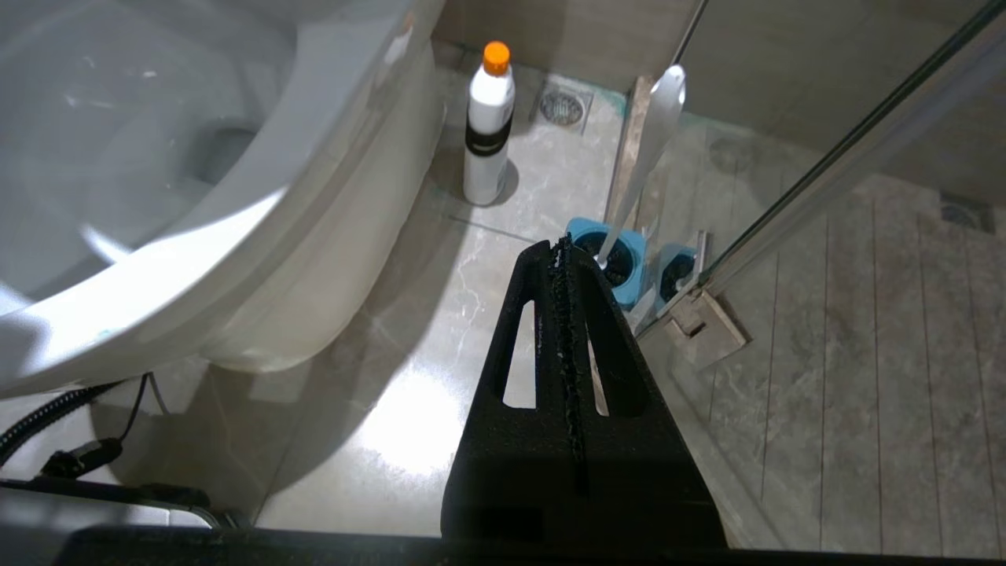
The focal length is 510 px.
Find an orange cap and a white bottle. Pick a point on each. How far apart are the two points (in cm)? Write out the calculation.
Orange cap: pixel (497, 52), depth ≈ 60.2 cm
White bottle: pixel (490, 89), depth ≈ 61.7 cm
Offset across the image ≈ 3.9 cm
Depth offset = 61.7 - 60.2 = 1.5 cm
Distance = √(offset across the image² + depth offset²) = √(3.9² + 1.5²) = 4.2 cm
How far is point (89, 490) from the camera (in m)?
0.424
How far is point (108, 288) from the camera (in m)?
0.310
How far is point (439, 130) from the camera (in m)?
0.860
